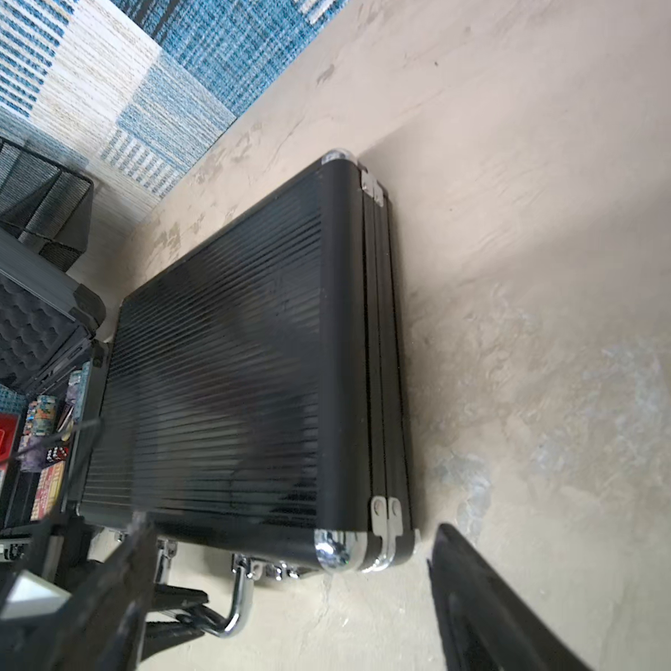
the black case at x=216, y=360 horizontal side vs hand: left
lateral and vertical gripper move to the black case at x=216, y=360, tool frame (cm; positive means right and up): -5.7, -4.5
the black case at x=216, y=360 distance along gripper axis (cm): 16.3
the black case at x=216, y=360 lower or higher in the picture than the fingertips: higher
